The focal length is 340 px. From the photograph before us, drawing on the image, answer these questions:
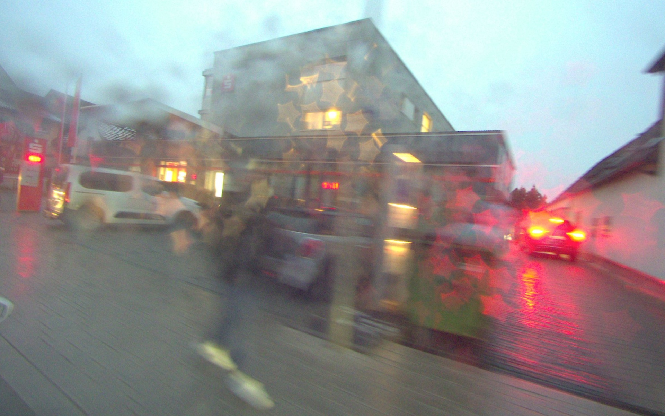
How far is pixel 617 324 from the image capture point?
5.66 m

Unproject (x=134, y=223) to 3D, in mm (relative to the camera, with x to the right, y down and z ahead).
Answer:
(-6138, 175, 10537)

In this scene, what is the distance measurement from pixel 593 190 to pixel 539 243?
3655 mm

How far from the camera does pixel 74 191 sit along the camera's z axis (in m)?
9.30

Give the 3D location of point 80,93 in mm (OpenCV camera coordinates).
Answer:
(-14447, -6792, 19497)

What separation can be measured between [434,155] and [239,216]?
10.0 meters

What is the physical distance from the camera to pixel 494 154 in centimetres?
1086

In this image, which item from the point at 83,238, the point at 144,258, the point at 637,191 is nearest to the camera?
the point at 144,258

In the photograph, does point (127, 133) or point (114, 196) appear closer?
point (114, 196)

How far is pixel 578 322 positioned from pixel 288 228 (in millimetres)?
5372

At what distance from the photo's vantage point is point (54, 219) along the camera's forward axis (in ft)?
31.3

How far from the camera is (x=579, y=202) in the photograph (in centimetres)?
1711

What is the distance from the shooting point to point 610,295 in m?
8.01

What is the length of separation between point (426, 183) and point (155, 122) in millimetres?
14398

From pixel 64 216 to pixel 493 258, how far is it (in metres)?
10.6

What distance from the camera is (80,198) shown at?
939cm

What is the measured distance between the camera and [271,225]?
2952mm

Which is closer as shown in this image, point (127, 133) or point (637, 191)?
point (637, 191)

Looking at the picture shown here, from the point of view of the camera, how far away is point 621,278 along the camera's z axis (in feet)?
34.9

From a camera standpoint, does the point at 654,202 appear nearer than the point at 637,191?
Yes

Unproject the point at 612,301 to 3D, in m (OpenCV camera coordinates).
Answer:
(6.06, 1.76, 7.43)

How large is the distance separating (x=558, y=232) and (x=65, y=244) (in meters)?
16.3

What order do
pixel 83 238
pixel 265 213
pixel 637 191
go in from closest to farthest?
pixel 265 213 < pixel 83 238 < pixel 637 191
